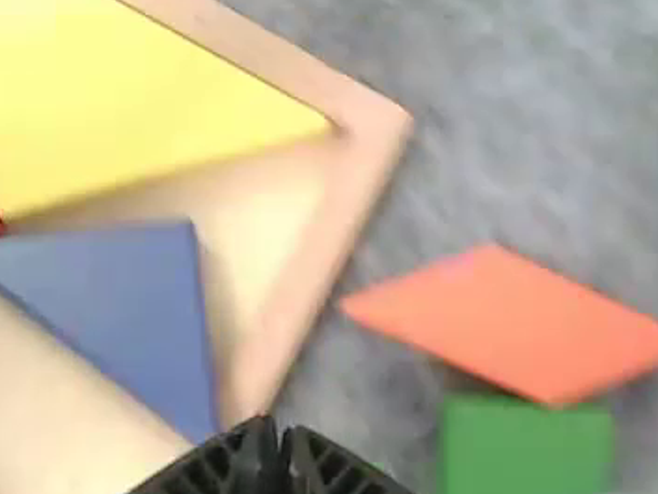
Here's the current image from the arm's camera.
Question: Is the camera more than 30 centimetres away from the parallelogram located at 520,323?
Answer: No

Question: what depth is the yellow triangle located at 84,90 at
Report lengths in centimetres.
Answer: 17.1 centimetres

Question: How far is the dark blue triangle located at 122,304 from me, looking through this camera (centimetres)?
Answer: 16.3 centimetres

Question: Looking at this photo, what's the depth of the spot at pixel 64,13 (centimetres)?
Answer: 17.3 centimetres

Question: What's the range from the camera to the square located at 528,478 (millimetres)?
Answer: 169 millimetres

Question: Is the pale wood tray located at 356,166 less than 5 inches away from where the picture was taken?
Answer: No

